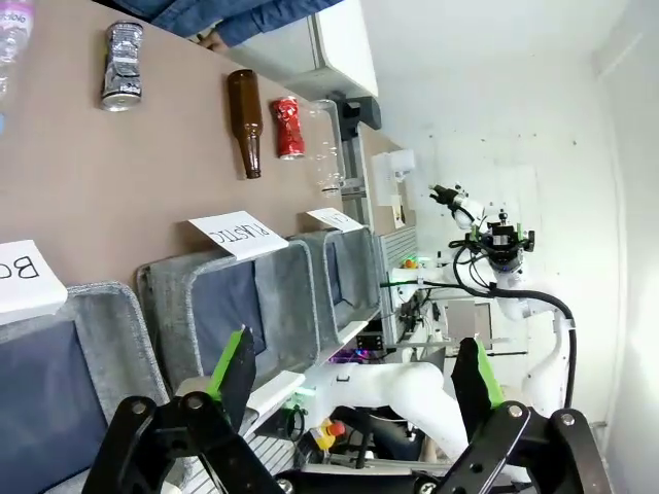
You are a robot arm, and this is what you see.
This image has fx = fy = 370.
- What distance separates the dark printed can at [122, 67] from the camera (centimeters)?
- about 35.7 cm
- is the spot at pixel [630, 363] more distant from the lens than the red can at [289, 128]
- yes
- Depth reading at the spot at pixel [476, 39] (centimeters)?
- about 255.9 cm
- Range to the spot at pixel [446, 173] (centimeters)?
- about 319.6 cm
